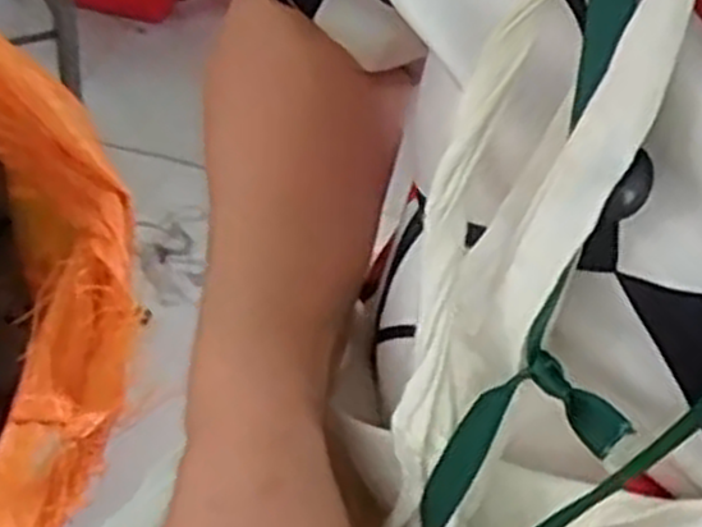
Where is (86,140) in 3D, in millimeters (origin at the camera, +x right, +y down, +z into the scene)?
(-190, -88, 704)

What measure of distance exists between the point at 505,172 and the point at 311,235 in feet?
0.442

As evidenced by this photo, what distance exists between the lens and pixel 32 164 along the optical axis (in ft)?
2.459

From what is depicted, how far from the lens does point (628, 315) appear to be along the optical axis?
22.3cm

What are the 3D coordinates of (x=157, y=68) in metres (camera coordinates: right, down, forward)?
(-0.267, -0.269, 1.357)

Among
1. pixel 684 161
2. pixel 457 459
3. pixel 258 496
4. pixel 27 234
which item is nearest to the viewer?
pixel 684 161

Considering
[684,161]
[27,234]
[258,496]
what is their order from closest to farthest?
[684,161] < [258,496] < [27,234]

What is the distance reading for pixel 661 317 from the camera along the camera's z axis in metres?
0.217

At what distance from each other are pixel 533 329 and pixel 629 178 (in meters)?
0.040

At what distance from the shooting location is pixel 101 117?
1.297 m

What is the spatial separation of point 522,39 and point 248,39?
204mm

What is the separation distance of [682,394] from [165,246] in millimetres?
900

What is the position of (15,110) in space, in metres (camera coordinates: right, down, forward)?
(-0.262, -0.119, 0.762)

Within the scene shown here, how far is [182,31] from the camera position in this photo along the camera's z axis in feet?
4.576

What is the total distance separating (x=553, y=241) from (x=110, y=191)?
0.530m

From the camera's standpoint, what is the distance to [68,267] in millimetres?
670

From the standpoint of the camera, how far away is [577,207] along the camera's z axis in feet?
0.687

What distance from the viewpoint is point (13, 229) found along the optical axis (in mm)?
891

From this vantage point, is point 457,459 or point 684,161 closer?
point 684,161

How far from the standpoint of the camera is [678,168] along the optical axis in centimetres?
20.5

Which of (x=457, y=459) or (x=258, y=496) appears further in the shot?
(x=258, y=496)

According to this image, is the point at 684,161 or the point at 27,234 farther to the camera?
the point at 27,234

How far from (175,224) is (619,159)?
929 millimetres
